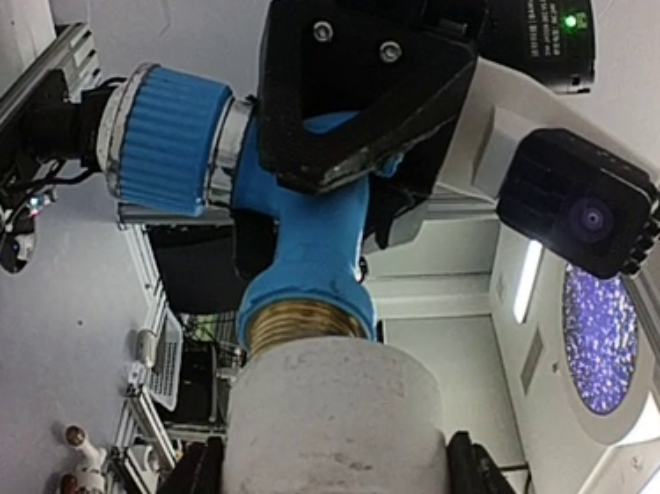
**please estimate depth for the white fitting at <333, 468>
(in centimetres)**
7.1 centimetres.

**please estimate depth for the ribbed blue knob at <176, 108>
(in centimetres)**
13.9 centimetres.

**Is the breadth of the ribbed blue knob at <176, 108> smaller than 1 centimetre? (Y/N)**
N

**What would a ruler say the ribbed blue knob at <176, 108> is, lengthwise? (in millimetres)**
35 millimetres or so.

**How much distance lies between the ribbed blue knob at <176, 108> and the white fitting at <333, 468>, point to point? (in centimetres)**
I'd say 9.4 centimetres.

